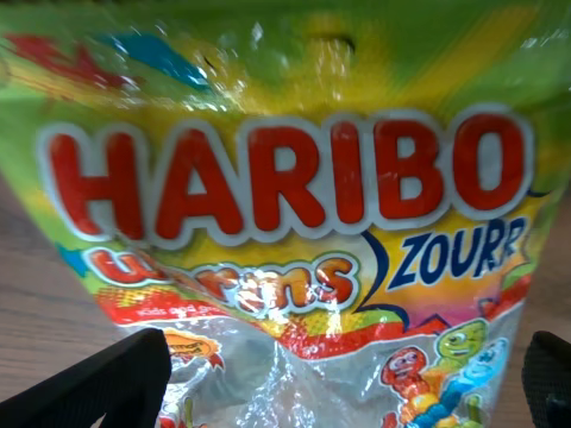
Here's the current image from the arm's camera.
> Tell me how much farther the gripper must advance to line up with the candy packet. Use mm. Reply in plain English.
11 mm.
> How much should the hand move in the plane normal to the approach direction to point right at the candy packet (mm)? Reply in plain English.
About 12 mm left and 45 mm up.
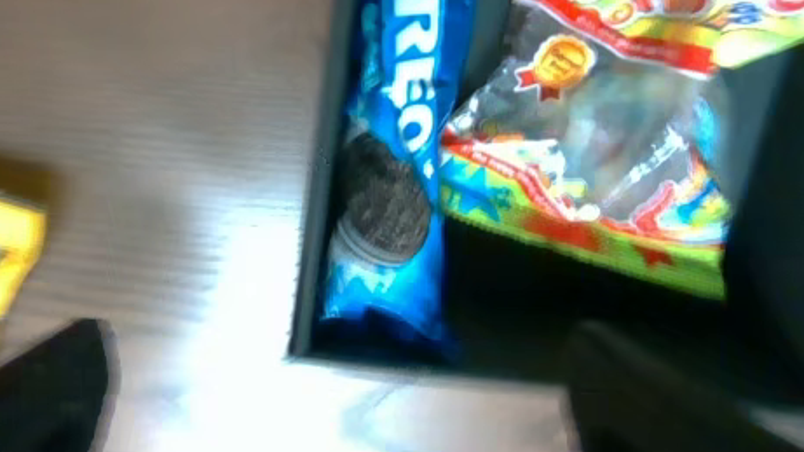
> Tell me how much farther the gripper must advance to line up with the matte dark square cardboard box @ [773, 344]. Use mm. Reply in plain English.
98 mm.
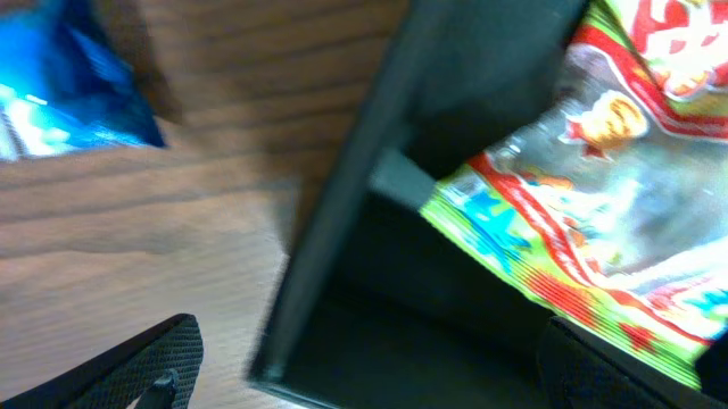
> Tell me how much farther the gripper must advance to line up with the candy packet @ [585, 208]. Use mm. Reply in plain English.
62 mm.
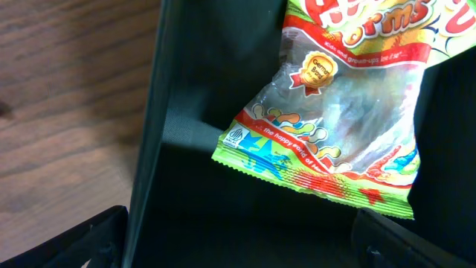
> Tell me how much farther the gripper must advance to line up with the candy packet. Use mm. Reply in plain English.
64 mm.
